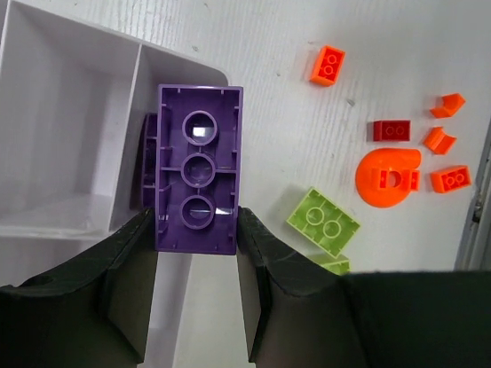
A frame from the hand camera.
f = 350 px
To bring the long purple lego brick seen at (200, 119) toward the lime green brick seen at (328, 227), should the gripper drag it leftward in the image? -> no
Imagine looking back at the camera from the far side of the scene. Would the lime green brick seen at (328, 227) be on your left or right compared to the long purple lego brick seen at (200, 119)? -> left
